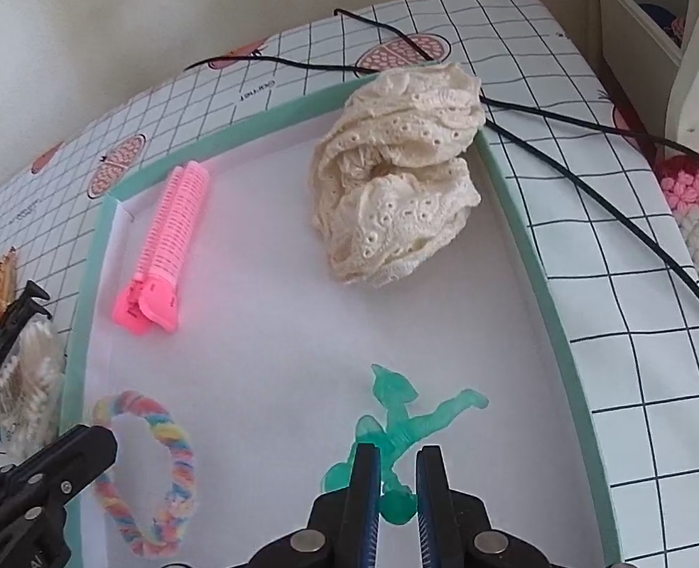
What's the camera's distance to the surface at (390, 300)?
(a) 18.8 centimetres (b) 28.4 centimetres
(a) 18.8 centimetres
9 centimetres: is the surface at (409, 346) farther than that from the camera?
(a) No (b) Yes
(b) Yes
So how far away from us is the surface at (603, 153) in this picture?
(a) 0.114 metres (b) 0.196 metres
(b) 0.196 metres
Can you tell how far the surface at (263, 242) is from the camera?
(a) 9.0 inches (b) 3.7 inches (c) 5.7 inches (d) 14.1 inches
(a) 9.0 inches
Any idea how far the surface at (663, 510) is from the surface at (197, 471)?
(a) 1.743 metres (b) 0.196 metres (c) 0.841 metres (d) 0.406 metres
(b) 0.196 metres
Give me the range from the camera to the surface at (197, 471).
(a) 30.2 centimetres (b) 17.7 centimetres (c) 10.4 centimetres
(b) 17.7 centimetres
